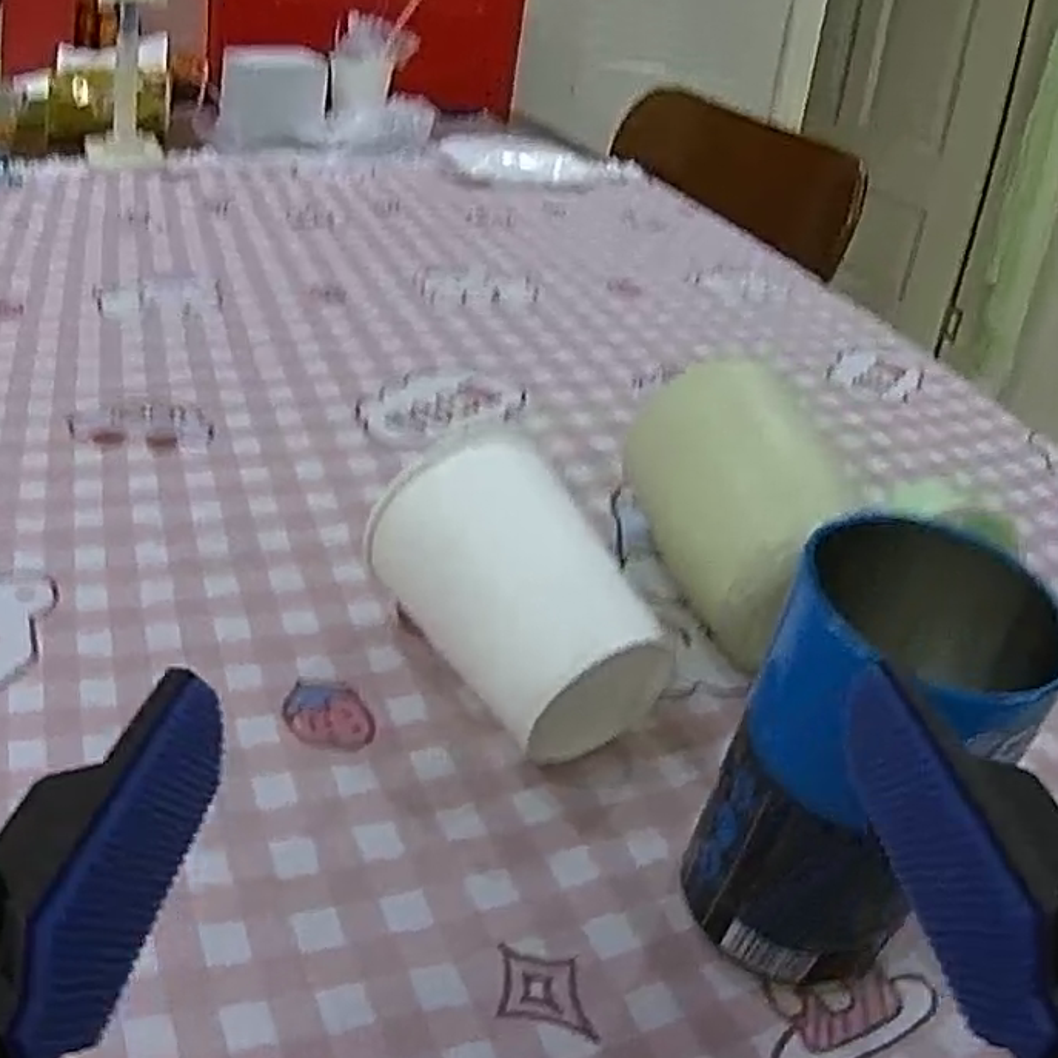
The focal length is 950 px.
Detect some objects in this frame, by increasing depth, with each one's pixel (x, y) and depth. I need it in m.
1. white paper cup: [479, 542]; 0.277 m
2. brown chair: [796, 194]; 0.970 m

